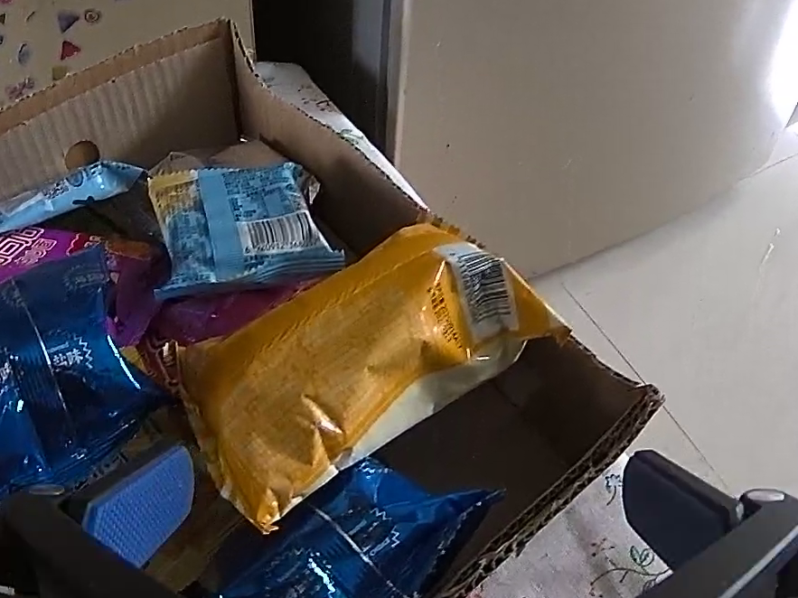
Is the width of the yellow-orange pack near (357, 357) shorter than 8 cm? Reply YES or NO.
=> YES
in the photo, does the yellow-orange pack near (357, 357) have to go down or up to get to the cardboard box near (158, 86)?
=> up
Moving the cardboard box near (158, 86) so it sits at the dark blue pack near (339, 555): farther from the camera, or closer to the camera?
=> closer
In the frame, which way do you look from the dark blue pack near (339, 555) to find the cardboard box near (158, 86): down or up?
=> up
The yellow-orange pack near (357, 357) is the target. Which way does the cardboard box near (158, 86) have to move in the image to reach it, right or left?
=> right
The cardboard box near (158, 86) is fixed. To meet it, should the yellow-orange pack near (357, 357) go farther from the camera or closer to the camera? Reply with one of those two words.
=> farther
